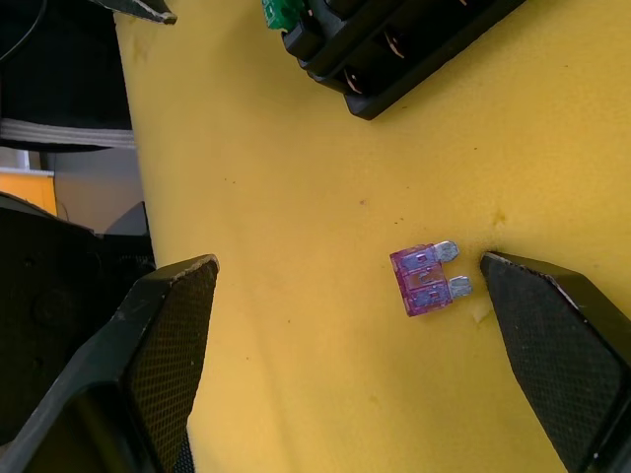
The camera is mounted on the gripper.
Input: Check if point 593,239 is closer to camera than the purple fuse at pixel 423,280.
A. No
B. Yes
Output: B
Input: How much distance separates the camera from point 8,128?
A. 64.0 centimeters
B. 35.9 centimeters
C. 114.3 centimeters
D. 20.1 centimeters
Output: A
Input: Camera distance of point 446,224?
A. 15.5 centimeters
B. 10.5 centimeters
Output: B
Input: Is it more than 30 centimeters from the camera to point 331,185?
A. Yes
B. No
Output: B
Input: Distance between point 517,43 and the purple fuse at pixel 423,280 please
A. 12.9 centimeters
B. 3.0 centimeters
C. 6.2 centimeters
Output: C
